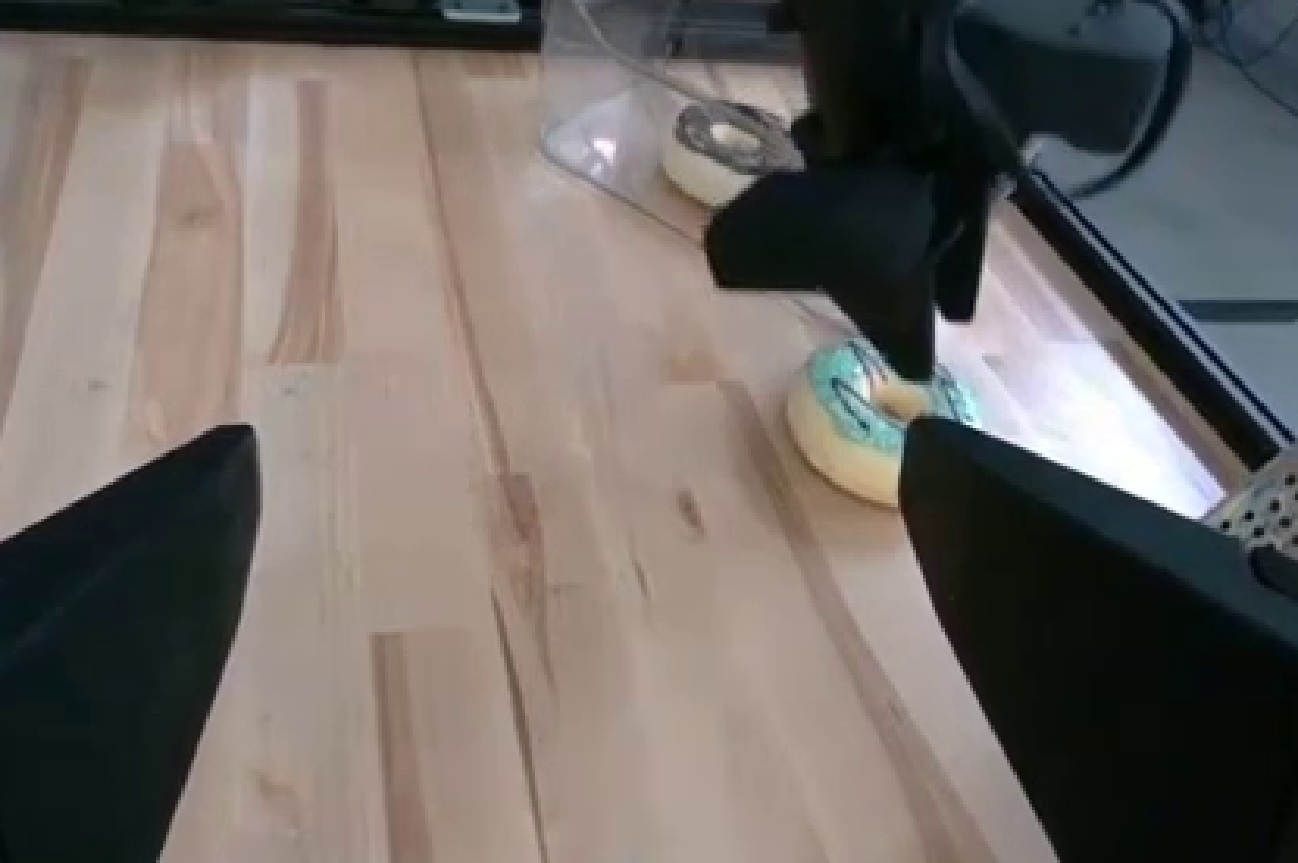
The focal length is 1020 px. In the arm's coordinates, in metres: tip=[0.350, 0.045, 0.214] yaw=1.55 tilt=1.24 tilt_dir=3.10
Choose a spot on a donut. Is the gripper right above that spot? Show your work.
Donut: pixel (727, 142)
Where the gripper would land: below the image
Offset right in the image: about 0.113 m
Offset up in the image: about 0.391 m
Image right, in the arm's axes = (cos(yaw), sin(yaw)) = (cos(1.55), sin(1.55)) = (0.021, 1.000)
Image up, in the arm's axes = (-sin(yaw), cos(yaw)) = (-1.000, 0.021)
Move = offset right * image right + offset up * image up = 0.113 * (0.021, 1.000) + 0.391 * (-1.000, 0.021) = (-0.389, 0.121) m
New position = tip + move = (0.350, 0.045) + (-0.389, 0.121) = (-0.039, 0.166) m
Distance to move = sqrt((-0.389)^2 + 0.121^2) = 0.407 m
Lined up (within 0.02 m)? 0.407 >= 0.02, so no
